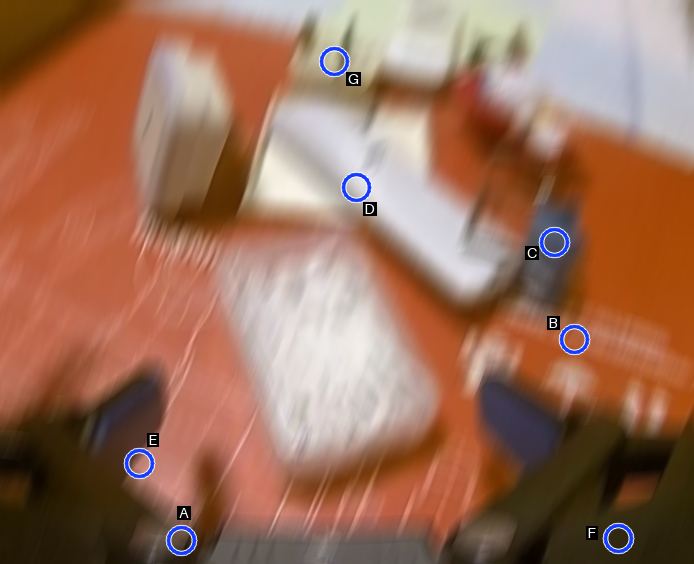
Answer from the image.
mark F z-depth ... 5.5 cm
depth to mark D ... 24.3 cm
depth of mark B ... 22.6 cm
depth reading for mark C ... 21.4 cm
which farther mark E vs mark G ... mark G
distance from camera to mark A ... 5.8 cm
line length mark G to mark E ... 23.4 cm
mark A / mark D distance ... 20.0 cm
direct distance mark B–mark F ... 18.4 cm
